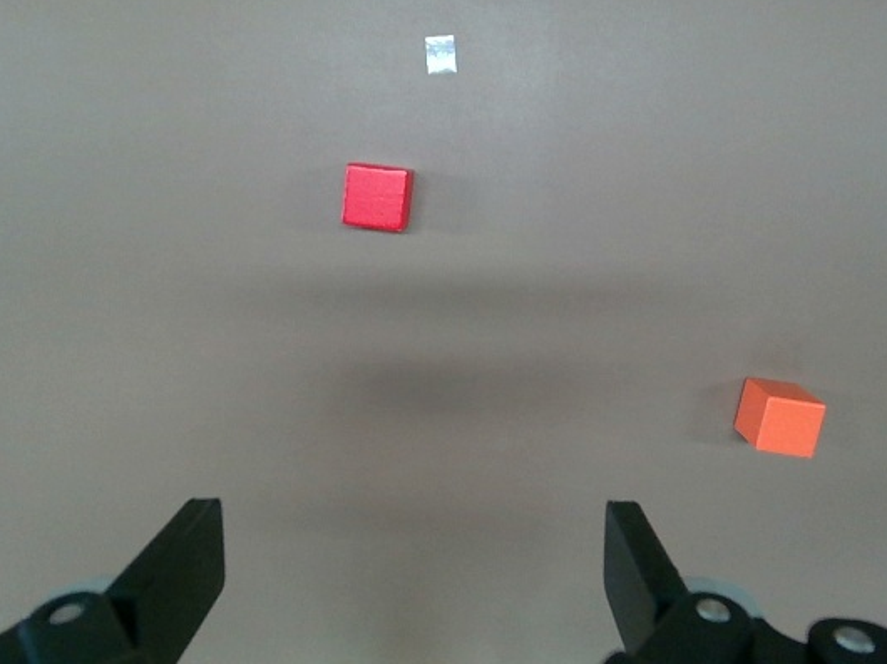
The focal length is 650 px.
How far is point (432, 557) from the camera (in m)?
0.62
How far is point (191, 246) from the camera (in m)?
0.57
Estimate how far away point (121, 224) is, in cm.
56.8
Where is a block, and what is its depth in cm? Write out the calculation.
Position in the image: (780, 417)
Edges: (773, 453), (787, 382)
Span in pixels = sqrt((787 - 773)^2 + (453 - 382)^2) = 72 px
Real span ≈ 6.4 cm
Depth = focal length * real span / span in pixels = 650 * 6.4 / 72 = 57.8 cm
